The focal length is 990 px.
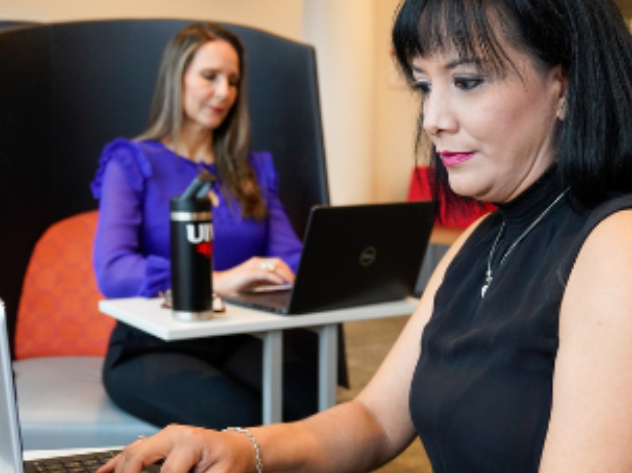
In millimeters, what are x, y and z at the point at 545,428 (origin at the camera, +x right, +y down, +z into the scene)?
(226, 190, 963)

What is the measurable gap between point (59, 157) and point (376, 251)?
1327mm

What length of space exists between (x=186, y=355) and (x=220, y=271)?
0.91ft

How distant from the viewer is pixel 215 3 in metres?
6.86

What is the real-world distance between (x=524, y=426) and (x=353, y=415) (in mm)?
325

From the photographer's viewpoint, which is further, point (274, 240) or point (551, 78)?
point (274, 240)

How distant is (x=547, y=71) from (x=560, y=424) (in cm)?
38

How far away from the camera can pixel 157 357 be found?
2.27 m

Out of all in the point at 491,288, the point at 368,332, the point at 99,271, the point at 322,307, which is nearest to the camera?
the point at 491,288

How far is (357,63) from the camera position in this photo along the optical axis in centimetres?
676

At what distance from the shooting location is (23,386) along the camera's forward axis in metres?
2.38

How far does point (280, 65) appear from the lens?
10.6ft

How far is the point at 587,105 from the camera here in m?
1.01

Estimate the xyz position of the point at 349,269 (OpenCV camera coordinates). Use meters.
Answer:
(0.07, 0.07, 2.09)

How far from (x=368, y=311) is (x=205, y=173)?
46 centimetres

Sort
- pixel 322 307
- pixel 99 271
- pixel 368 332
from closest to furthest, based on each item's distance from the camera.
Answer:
1. pixel 322 307
2. pixel 99 271
3. pixel 368 332

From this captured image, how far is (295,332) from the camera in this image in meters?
2.95

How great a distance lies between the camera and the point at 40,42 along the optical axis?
299cm

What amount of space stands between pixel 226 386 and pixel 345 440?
104cm

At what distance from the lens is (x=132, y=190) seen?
2.56 meters

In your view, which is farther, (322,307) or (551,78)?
(322,307)

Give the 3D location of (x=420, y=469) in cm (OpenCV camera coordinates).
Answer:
(33, 74, 312)

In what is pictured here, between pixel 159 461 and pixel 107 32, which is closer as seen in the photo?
pixel 159 461
